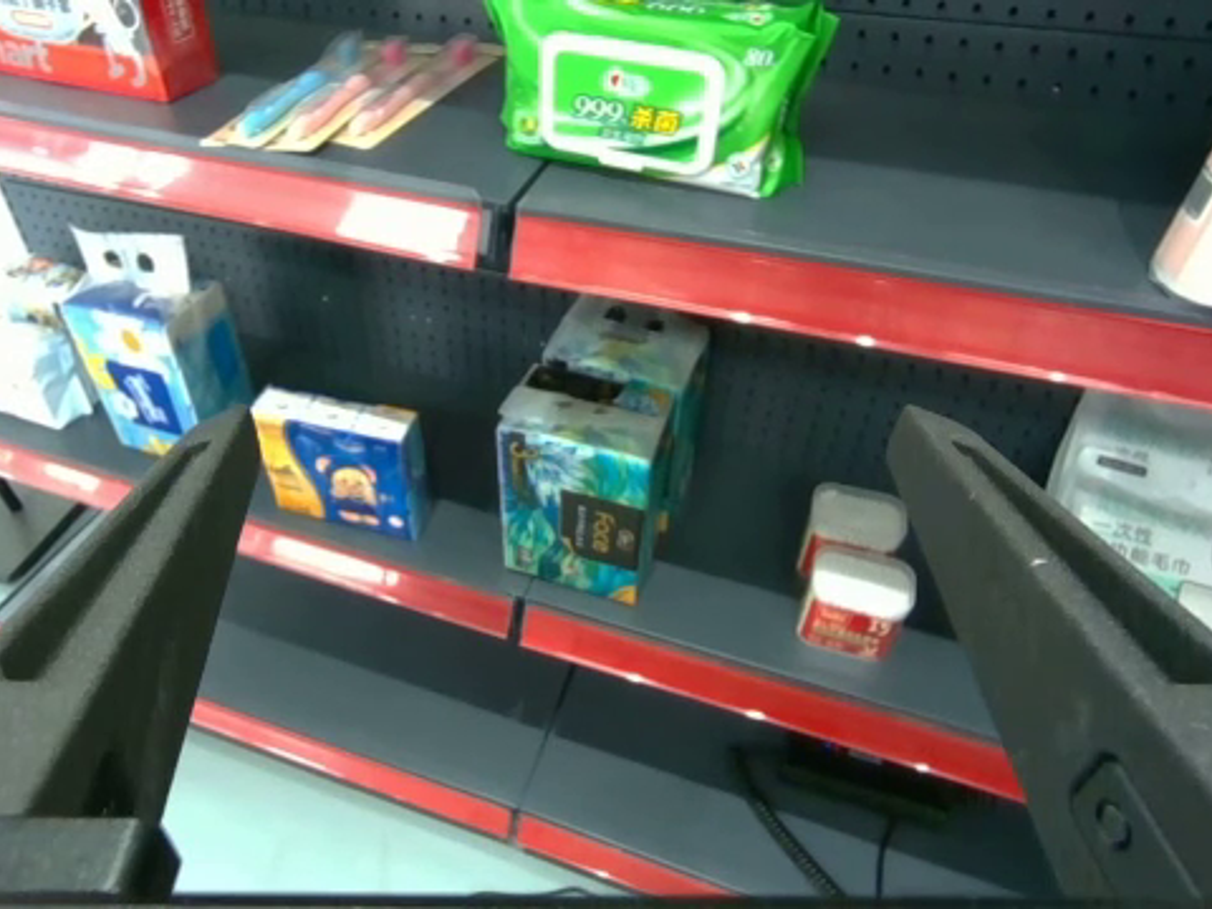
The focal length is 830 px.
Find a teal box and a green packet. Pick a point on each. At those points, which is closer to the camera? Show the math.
Teal box: pixel (576, 445), depth ≈ 66.2 cm
Green packet: pixel (655, 87), depth ≈ 48.9 cm
Depths: 48.9 < 66.2
Closer: green packet
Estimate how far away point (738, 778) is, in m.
1.020
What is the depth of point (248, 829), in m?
1.080
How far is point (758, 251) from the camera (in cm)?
46.9
